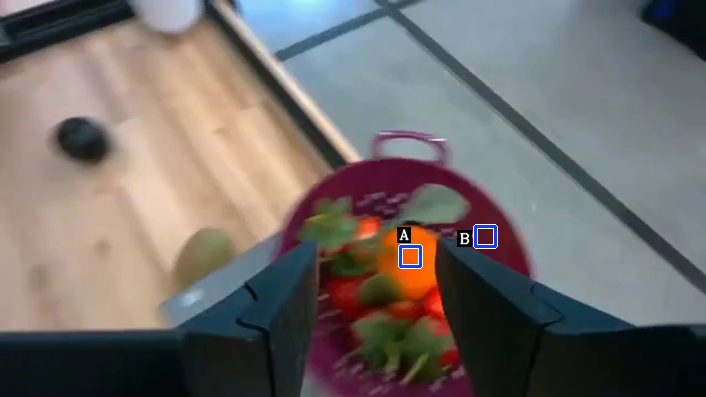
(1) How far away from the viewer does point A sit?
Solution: Point A sits about 21.0 cm away.
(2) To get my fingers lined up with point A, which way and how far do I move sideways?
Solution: That's 2.4 cm to the right.
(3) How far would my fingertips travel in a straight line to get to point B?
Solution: approx 15.0 cm
